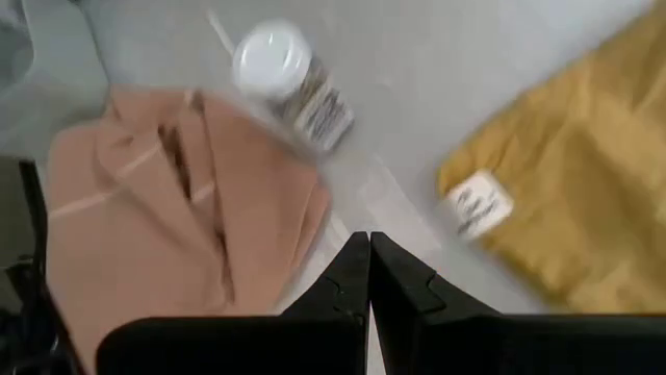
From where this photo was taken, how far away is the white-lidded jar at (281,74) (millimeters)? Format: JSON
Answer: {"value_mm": 186}
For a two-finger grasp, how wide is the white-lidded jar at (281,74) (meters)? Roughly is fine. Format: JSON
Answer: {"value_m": 0.04}
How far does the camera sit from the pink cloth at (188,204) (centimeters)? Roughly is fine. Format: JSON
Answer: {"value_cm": 27}
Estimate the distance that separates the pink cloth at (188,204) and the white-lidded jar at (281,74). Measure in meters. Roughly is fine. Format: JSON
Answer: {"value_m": 0.14}
